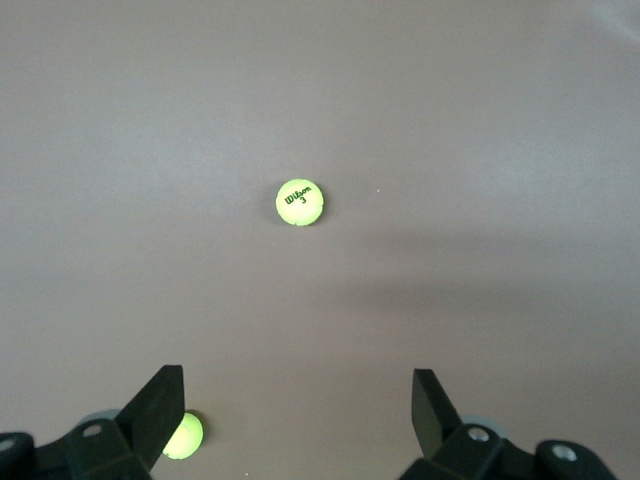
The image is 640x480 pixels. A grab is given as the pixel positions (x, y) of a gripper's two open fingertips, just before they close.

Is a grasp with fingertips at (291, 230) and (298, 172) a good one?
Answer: Yes

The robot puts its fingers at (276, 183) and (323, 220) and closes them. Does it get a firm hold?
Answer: Yes

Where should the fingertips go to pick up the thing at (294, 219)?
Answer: [[288, 175], [312, 229]]

